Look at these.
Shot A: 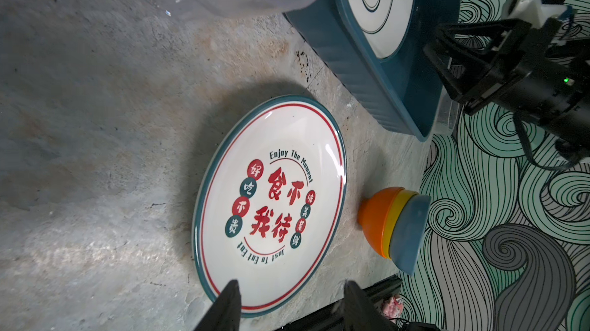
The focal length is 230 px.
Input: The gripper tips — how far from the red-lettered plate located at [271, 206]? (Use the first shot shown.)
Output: 5.2 inches
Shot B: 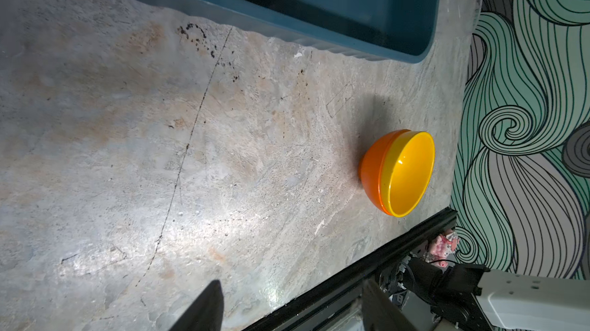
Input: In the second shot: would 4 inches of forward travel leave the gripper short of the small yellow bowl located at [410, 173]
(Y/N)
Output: Y
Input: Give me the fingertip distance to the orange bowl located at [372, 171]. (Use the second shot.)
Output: 8.9 inches
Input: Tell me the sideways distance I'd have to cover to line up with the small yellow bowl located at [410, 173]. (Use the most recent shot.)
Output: right by 7.2 inches
